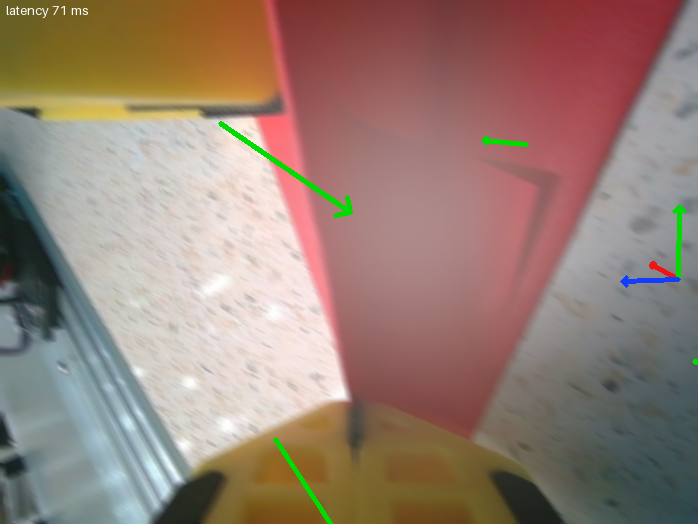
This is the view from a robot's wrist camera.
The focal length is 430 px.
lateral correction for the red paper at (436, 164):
right
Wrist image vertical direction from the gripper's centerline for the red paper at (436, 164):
up
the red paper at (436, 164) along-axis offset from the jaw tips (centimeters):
1.6
